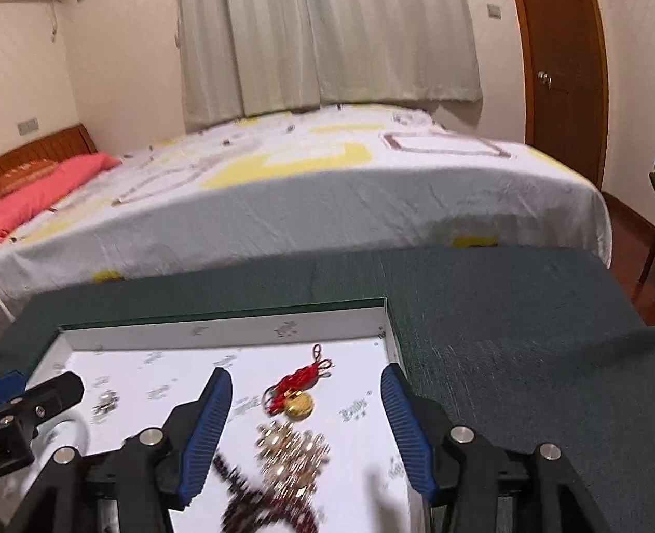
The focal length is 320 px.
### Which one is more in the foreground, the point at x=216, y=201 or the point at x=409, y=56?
point at x=216, y=201

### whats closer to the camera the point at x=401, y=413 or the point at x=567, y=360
point at x=401, y=413

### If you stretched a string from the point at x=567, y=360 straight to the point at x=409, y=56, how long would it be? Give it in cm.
169.9

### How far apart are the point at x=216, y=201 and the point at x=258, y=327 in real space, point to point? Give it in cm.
24.2

